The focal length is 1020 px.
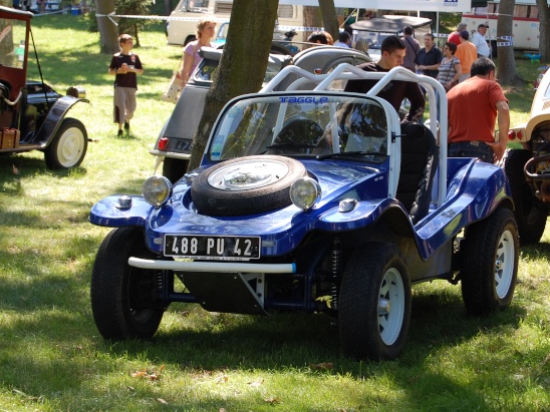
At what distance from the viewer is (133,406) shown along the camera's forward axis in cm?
531

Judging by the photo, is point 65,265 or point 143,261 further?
point 65,265

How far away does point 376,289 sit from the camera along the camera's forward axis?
227 inches

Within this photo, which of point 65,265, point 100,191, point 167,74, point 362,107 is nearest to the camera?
point 362,107

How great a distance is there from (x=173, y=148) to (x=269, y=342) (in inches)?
225

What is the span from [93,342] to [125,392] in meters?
1.09

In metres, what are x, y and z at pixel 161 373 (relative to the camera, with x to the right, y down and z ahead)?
(-0.66, 0.97, 5.92)

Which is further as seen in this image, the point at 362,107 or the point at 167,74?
the point at 167,74

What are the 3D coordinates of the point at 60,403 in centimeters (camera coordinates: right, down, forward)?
(-112, 104, 538)

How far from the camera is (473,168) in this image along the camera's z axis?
7.60 metres

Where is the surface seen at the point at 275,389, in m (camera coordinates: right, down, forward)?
(0.00, 1.00, 5.57)

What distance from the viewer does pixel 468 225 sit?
7.10 m

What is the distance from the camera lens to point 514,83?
26.3m

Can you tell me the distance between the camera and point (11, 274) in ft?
28.3

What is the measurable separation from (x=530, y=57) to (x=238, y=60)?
27.6m

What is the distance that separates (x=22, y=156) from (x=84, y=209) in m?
3.32

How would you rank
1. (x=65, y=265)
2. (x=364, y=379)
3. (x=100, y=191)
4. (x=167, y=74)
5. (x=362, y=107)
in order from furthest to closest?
(x=167, y=74)
(x=100, y=191)
(x=65, y=265)
(x=362, y=107)
(x=364, y=379)

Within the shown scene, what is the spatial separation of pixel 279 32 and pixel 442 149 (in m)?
19.1

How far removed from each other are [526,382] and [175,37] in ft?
94.5

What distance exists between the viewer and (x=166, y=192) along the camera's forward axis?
6.42 metres

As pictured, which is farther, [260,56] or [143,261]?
[260,56]

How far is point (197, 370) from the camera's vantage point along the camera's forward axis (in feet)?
19.9

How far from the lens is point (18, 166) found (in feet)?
45.2
